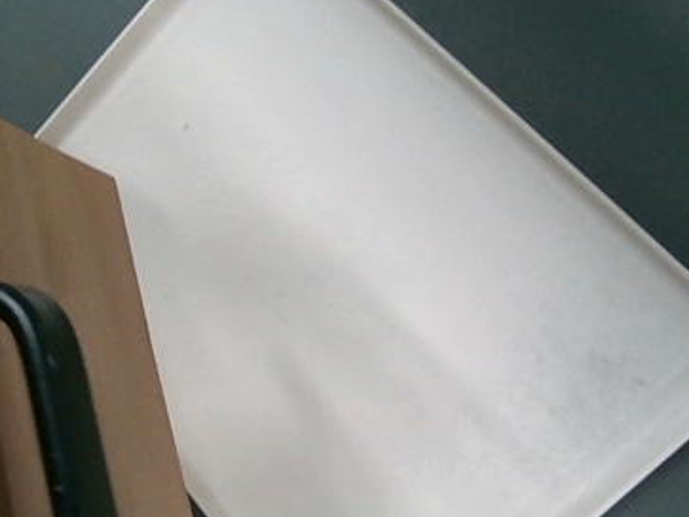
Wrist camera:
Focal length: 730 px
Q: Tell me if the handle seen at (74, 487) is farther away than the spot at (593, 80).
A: no
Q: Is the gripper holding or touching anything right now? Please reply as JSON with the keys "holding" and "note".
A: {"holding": null, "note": "No gripper fingers can be clearly made out, so I can't tell whether anything is held or touched."}
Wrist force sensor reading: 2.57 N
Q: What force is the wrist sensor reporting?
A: The wrist sensor is reporting a force of 2.57 N.
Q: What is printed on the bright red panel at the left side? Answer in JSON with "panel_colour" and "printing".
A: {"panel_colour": "brown with a wood look, not bright red", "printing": "none visible"}
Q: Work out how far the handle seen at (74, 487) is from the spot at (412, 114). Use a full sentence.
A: A string stretched from the handle seen at (74, 487) to the spot at (412, 114) would measure 31.1 centimeters.
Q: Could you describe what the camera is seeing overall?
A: A pale, rimmed tray with nothing on it lies at an angle on a dark grey-green surface. At the left edge there is a brown, wood-look panel with a curved black bar in front of it. Soft shadows and some faint grey smudges show on the tray.
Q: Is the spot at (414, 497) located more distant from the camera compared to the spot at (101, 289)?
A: yes
